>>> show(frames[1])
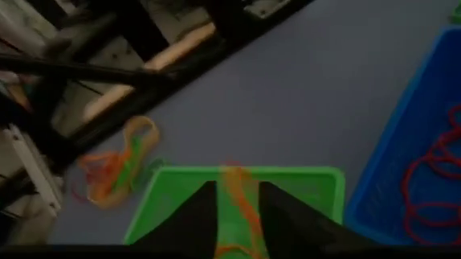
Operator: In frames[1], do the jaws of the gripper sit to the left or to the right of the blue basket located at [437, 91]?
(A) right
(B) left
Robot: (B) left
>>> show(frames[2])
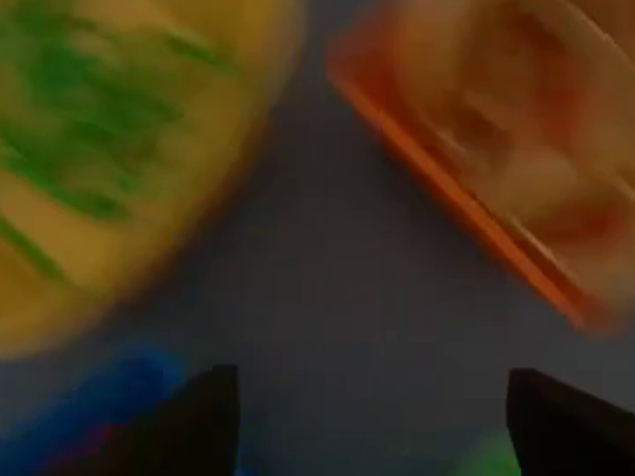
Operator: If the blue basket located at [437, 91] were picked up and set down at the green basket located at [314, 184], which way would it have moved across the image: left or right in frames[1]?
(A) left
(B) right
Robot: (A) left
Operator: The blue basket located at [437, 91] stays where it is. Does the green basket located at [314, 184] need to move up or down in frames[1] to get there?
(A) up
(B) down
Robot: (A) up
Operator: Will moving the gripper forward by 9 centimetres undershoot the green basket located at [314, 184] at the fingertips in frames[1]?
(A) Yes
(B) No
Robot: (B) No
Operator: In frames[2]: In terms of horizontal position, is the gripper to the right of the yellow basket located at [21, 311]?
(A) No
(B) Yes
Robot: (B) Yes
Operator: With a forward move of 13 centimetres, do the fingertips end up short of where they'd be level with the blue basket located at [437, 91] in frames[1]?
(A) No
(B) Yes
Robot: (A) No
